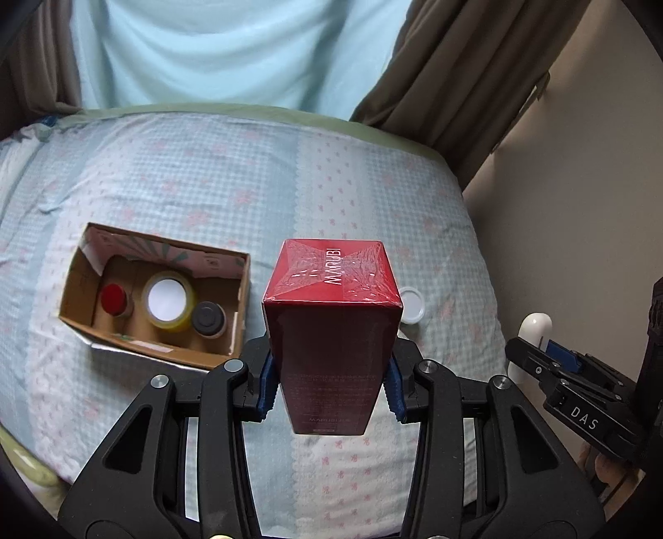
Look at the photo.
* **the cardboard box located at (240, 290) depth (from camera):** 12.8 in
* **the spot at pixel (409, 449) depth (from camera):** 13.5 in
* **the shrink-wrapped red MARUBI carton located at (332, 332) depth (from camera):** 2.9 in
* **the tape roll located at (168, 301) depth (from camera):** 13.1 in
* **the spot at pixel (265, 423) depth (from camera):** 12.9 in
